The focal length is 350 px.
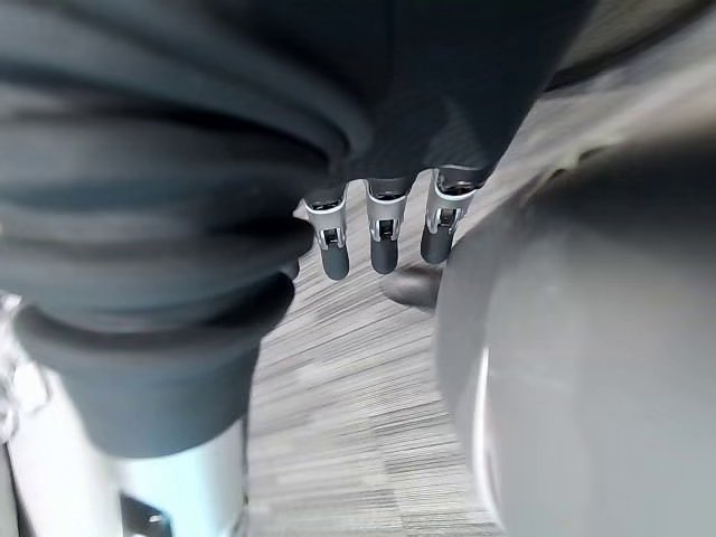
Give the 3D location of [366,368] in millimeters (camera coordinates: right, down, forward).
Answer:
(53, 174, 739)

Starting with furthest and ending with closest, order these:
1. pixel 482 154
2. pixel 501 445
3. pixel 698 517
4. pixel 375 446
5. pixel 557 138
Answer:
pixel 375 446
pixel 557 138
pixel 501 445
pixel 482 154
pixel 698 517

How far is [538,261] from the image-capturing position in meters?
0.10

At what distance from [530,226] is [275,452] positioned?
927 millimetres

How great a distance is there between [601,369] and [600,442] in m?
0.01

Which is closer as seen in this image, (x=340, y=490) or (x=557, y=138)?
(x=557, y=138)

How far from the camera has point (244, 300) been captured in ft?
0.25

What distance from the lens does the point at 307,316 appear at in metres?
0.81

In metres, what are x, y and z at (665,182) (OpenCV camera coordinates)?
(0.065, -0.021, 0.070)

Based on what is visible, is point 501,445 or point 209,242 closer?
point 209,242

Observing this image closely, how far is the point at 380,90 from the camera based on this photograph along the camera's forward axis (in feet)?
0.24

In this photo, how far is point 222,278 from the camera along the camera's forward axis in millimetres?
66

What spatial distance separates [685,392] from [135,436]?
103mm

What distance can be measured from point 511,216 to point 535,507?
0.358 feet

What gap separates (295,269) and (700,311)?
0.09 metres

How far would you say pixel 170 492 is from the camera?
3.25 inches

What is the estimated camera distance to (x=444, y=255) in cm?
21.4

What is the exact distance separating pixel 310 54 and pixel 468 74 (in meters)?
0.03

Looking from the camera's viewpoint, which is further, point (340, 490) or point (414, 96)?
point (340, 490)

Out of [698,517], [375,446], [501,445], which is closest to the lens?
[698,517]

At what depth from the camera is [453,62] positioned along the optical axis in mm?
66

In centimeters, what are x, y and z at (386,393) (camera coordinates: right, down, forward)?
(9.3, 21.9, 72.0)

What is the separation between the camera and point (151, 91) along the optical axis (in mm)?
52
